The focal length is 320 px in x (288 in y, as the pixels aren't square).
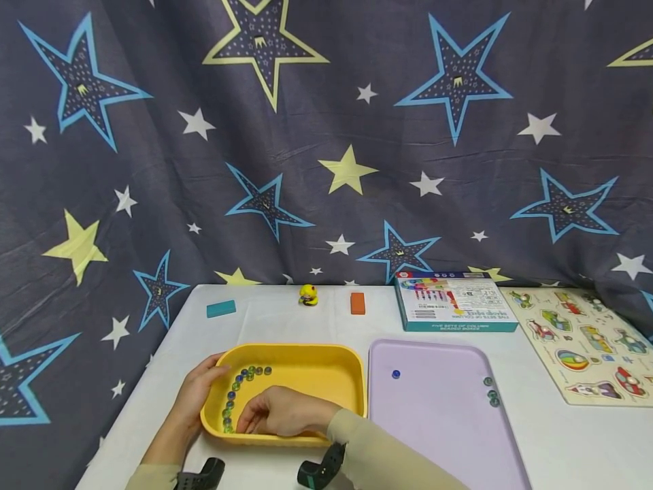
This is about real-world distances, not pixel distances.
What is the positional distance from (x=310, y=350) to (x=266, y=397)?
128mm

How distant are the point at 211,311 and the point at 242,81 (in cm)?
51.0

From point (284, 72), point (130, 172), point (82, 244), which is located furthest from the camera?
point (130, 172)

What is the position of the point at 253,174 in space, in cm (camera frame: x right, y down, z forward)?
(-13.6, -14.5, 59.4)

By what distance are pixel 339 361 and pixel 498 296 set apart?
0.380 meters

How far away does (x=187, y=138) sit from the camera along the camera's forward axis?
576 mm

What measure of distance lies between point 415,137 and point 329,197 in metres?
0.193

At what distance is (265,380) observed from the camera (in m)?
0.569

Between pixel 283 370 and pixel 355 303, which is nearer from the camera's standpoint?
pixel 283 370

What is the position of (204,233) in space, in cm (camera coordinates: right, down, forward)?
(-26.5, -2.8, 69.8)

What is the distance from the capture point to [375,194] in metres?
0.638

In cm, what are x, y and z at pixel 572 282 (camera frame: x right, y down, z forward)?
(56.2, 9.4, 72.2)

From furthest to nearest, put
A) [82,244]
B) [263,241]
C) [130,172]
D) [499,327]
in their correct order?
[263,241] > [499,327] > [130,172] > [82,244]

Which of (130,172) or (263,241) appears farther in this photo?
(263,241)

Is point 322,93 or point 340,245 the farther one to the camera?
point 340,245

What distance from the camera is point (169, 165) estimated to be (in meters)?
0.604

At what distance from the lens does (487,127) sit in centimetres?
54.6

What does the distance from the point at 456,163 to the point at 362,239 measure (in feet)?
0.817

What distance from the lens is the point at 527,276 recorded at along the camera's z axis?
737 mm

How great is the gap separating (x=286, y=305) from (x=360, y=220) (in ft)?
0.880

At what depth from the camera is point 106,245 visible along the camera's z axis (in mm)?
498

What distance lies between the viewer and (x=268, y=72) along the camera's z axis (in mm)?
490

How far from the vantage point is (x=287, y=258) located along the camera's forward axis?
726mm
